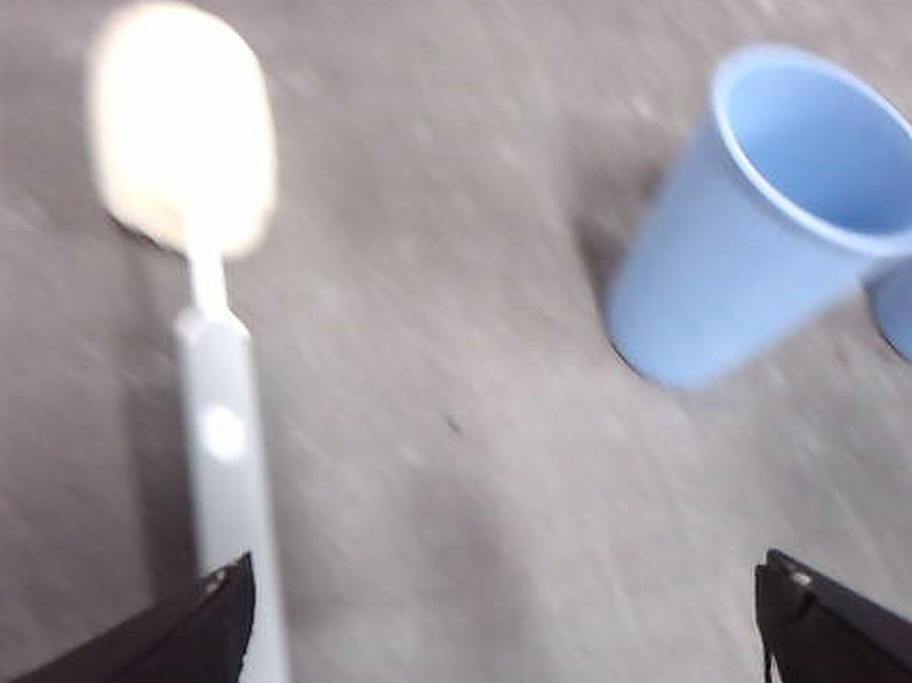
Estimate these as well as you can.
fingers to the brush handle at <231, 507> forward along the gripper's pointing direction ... 10cm
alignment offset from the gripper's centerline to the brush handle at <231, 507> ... left 8cm / down 4cm
